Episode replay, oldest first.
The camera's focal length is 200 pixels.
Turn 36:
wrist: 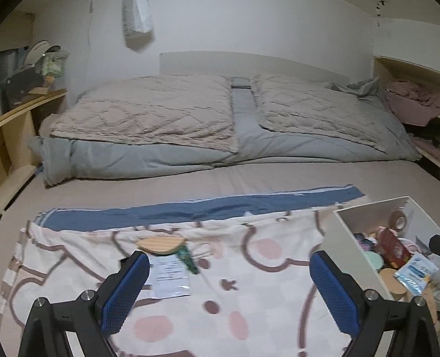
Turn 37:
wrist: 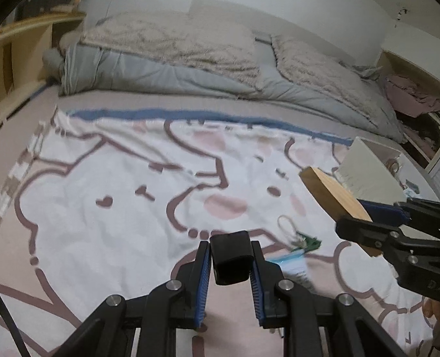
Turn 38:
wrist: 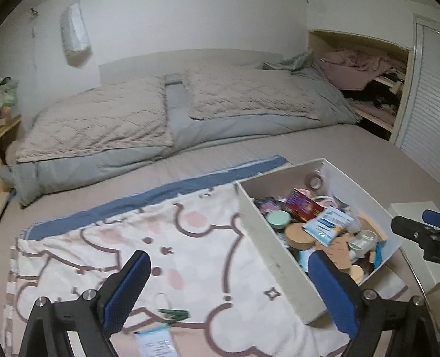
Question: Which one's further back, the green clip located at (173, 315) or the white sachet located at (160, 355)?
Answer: the green clip

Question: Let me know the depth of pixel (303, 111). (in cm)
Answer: ~90.2 centimeters

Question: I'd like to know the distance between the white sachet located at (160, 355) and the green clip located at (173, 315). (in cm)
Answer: ~8.4 centimeters

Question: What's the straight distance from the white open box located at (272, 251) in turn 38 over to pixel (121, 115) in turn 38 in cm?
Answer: ~72.5 centimeters

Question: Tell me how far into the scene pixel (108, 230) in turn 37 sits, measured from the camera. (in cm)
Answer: ~21.4 centimeters

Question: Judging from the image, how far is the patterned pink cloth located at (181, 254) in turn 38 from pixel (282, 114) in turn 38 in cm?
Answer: ~77.0 centimeters

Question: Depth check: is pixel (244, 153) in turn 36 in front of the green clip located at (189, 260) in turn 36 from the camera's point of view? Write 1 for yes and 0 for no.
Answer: 0

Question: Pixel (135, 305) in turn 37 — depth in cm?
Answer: ~6.5 centimeters

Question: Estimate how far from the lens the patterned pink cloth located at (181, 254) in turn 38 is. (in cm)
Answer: ~39.4 centimeters

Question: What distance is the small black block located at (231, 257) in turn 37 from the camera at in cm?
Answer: ~9.9 centimeters

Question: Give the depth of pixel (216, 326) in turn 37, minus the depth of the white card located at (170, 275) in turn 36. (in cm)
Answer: -13.4 centimeters

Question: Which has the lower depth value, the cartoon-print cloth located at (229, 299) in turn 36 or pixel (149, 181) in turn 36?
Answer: the cartoon-print cloth located at (229, 299) in turn 36

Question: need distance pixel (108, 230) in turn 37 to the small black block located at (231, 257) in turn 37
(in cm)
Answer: ~18.7 centimeters

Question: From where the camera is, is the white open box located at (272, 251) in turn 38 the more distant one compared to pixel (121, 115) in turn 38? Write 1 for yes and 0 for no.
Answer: 0

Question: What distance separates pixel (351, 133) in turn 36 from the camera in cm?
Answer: ~71.3 centimeters

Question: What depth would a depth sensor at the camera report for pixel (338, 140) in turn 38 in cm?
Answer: ~83.9 centimeters

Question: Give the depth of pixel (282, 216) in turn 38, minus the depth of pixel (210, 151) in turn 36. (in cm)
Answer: -24.7 centimeters

